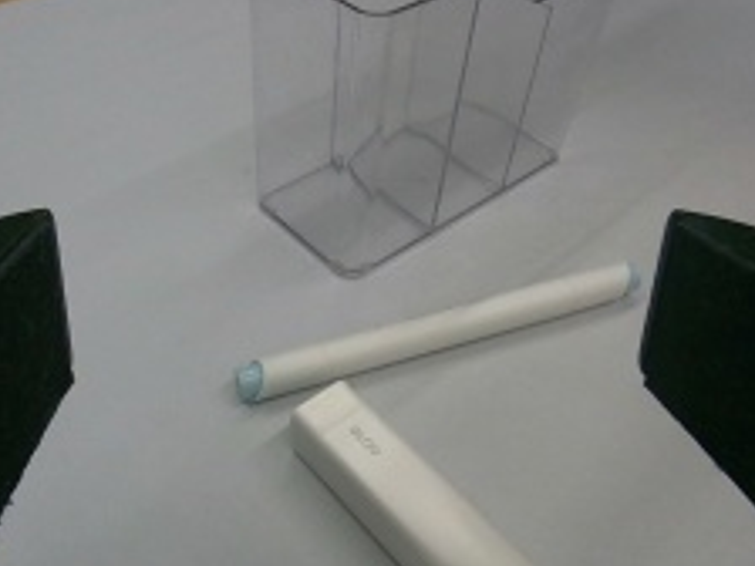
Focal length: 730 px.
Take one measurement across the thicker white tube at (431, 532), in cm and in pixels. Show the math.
Actual size ≈ 2.2 cm
Endpoints: (402, 564), (462, 500)
Size in pixels = √((462 − 402)² + (564 − 500)²) = 88 px
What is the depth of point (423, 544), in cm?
18.0
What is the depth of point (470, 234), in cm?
28.9
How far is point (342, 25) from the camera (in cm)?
20.7
